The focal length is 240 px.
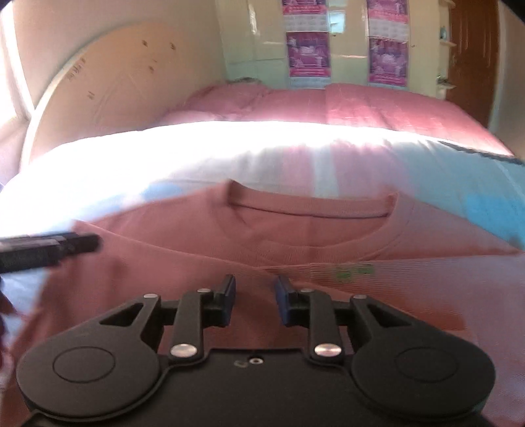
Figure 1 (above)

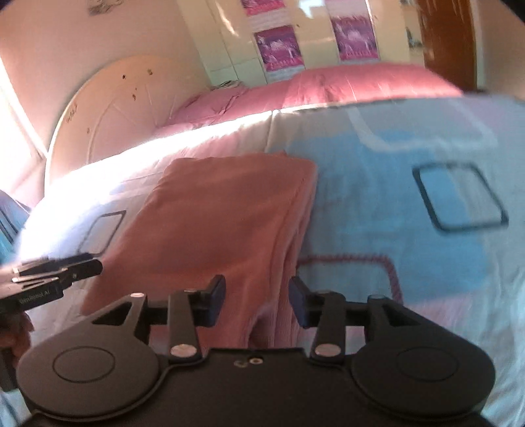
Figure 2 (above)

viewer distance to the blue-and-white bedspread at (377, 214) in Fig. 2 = 22.6 centimeters
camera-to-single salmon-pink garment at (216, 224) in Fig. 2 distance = 23.1 centimeters
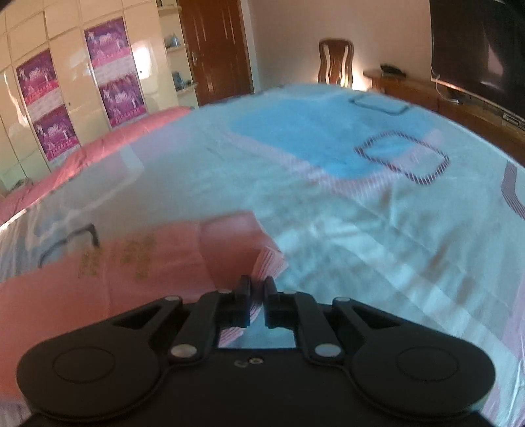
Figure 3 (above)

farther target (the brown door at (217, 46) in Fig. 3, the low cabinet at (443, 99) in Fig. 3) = the brown door
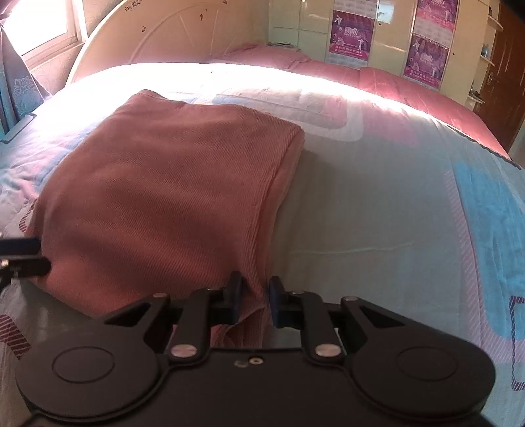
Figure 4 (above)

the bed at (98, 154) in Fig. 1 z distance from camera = 39.0 centimeters
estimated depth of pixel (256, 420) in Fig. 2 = 3.7 centimeters
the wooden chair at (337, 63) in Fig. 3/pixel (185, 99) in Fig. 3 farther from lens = pixel (185, 99) in Fig. 3
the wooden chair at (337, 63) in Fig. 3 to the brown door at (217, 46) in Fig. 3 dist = 161.9 centimeters
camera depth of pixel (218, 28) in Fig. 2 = 181.9 centimeters
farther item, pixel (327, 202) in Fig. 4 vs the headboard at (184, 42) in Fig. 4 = the headboard at (184, 42) in Fig. 4
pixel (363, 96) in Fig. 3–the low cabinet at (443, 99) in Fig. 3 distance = 113.0 centimeters
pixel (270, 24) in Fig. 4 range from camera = 177.6 centimeters
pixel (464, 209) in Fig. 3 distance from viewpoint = 16.1 centimeters
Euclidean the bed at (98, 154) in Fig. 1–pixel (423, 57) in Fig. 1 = 264.9 centimeters
